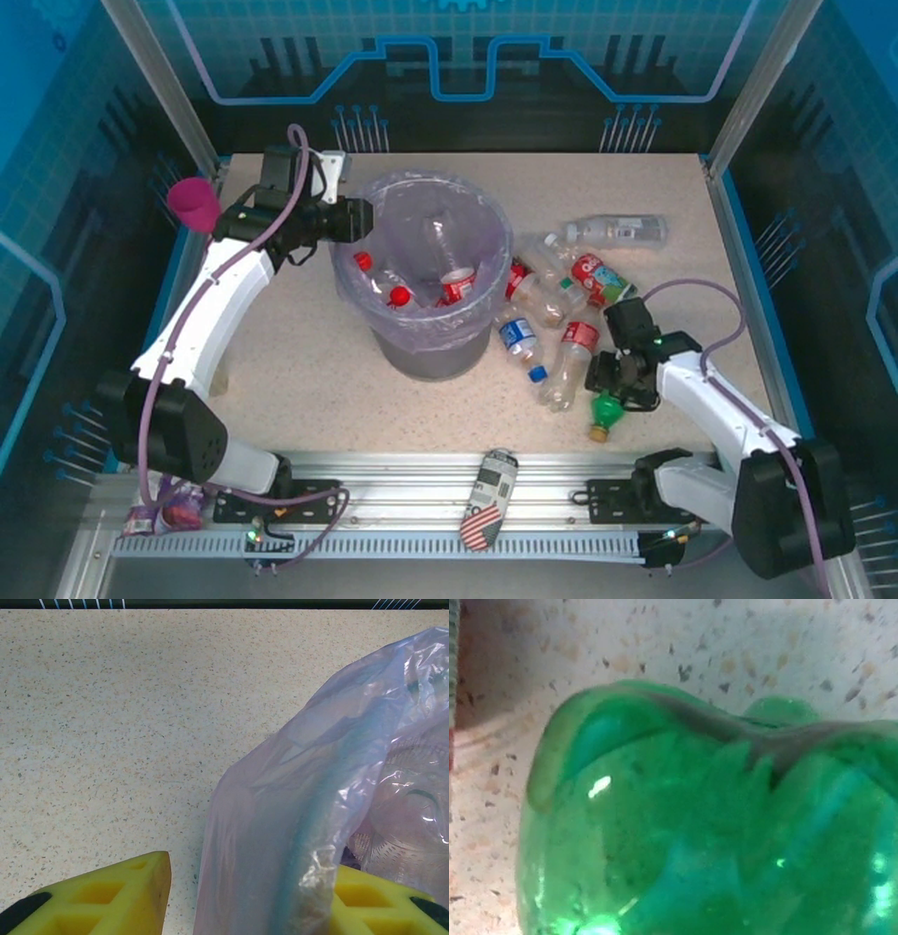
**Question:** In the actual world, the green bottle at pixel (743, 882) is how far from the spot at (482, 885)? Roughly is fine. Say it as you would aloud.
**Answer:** seventy-nine millimetres

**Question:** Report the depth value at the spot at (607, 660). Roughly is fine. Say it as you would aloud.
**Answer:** one hundred six millimetres

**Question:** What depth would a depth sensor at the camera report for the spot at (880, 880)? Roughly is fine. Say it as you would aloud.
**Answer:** sixty millimetres

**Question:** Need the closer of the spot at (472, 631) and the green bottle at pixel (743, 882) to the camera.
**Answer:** the green bottle at pixel (743, 882)

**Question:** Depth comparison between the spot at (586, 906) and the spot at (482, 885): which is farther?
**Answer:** the spot at (482, 885)

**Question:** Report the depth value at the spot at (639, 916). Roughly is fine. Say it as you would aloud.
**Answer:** sixty-two millimetres

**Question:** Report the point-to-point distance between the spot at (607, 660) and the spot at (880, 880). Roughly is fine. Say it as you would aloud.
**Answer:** seventy-two millimetres

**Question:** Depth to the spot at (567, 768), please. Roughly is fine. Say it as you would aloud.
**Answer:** sixty-eight millimetres

